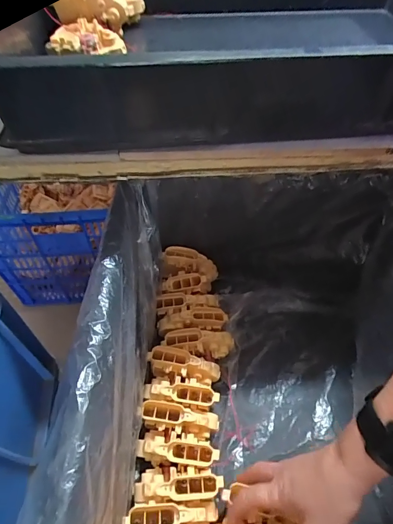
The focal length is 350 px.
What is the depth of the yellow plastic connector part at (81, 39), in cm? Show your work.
Opposite edges: (45, 45), (126, 46)
True size ≈ 11.6 cm
Size in pixels = √((126 - 45)² + (46 - 45)²) = 81 px
Depth = focal length · true size / size in pixels = 350 · 11.6 / 81 = 50.1 cm
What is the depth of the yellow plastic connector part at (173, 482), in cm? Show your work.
Opposite edges: (134, 486), (223, 484)
True size ≈ 10.4 cm
Size in pixels = √((223 - 134)² + (486 - 484)²) = 89 px
Depth = focal length · true size / size in pixels = 350 · 10.4 / 89 = 40.9 cm
